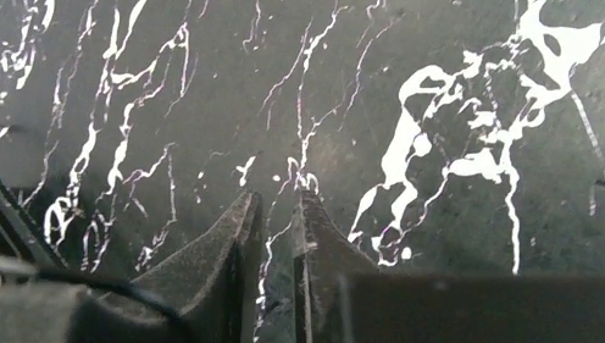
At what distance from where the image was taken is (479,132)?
196 mm

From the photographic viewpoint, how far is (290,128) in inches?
9.74

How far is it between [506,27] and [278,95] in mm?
107

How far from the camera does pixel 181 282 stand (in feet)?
0.271

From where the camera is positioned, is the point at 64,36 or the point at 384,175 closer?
the point at 384,175

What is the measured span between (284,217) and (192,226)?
6.2cm

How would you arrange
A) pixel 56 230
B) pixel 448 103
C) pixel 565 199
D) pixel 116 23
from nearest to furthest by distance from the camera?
pixel 565 199, pixel 448 103, pixel 116 23, pixel 56 230

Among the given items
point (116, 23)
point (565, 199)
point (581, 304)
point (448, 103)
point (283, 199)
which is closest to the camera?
point (581, 304)

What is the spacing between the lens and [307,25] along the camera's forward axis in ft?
0.796

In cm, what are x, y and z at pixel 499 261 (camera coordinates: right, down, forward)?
(7.1, 3.2, 19.2)

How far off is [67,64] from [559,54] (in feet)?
1.018

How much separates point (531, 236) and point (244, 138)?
0.139m

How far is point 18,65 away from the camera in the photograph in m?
0.399

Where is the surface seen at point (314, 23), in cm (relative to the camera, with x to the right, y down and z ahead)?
(0.5, -6.8, 24.1)

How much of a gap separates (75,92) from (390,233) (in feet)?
0.808

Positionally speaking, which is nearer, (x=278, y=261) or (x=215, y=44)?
(x=278, y=261)

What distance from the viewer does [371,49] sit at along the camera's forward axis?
22.4 centimetres

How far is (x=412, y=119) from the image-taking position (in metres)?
0.212

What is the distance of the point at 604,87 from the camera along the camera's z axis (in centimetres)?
17.3

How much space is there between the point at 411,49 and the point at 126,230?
20.0 cm

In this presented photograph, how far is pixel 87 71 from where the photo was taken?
345 mm

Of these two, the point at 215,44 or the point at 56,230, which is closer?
the point at 215,44

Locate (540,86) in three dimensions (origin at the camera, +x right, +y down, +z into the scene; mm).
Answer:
(84, -30, 184)
